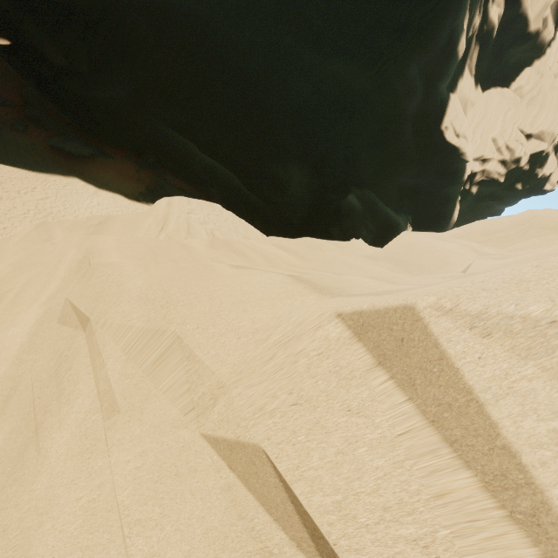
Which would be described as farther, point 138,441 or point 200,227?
point 200,227

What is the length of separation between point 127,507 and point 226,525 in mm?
790

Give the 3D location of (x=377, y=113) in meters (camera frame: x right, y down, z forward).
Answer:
(11.32, -19.06, 32.19)

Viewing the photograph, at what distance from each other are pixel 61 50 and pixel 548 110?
66534 mm

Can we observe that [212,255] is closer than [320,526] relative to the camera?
No

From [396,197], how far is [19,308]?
147ft

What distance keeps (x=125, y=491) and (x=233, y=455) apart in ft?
3.12

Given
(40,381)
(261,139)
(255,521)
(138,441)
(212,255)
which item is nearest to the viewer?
(255,521)

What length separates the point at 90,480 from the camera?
257 cm

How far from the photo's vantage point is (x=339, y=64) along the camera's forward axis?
26.6 m

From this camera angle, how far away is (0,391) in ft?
13.3

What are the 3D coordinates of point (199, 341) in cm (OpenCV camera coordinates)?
(-59, 46, 206)

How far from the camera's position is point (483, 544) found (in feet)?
2.74

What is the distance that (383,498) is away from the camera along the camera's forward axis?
1.02 metres

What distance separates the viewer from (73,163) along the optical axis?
81.1ft

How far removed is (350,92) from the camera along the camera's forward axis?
2958 centimetres

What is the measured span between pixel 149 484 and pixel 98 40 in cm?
3218

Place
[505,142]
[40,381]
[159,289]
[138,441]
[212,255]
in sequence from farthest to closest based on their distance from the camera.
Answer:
1. [505,142]
2. [212,255]
3. [40,381]
4. [159,289]
5. [138,441]

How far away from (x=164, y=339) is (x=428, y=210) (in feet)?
177

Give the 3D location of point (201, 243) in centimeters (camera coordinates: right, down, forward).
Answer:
(-177, -81, 641)

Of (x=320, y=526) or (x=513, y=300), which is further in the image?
(x=320, y=526)

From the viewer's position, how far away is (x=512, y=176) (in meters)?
49.0

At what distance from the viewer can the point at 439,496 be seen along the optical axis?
3.06ft
